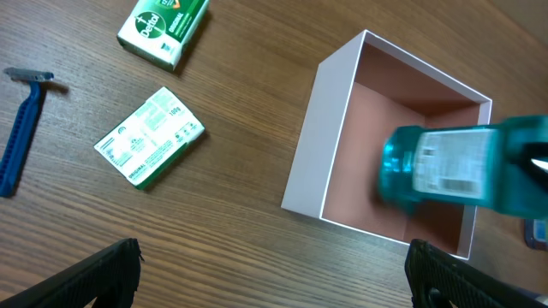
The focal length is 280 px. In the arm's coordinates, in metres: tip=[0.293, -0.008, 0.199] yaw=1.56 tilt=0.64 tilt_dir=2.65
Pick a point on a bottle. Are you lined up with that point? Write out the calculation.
Bottle: pixel (473, 165)
Going straight down, the gripper lands at: (207, 204)
Error right in the picture ~ 0.187 m
Error up in the picture ~ 0.039 m
Picture right, in the arm's axes = (cos(yaw), sin(yaw)) = (cos(1.56), sin(1.56)) = (0.011, 1.000)
Picture up, in the arm's axes = (-sin(yaw), cos(yaw)) = (-1.000, 0.011)
Move = error right * picture right + error up * picture up = 0.187 * (0.011, 1.000) + 0.039 * (-1.000, 0.011) = (-0.037, 0.187) m
New position = tip + move = (0.293, -0.008) + (-0.037, 0.187) = (0.256, 0.179) m
Distance to move = sqrt((-0.037)**2 + 0.187**2) = 0.191 m
Lined up (within 0.02 m)? 0.191 >= 0.02, so no
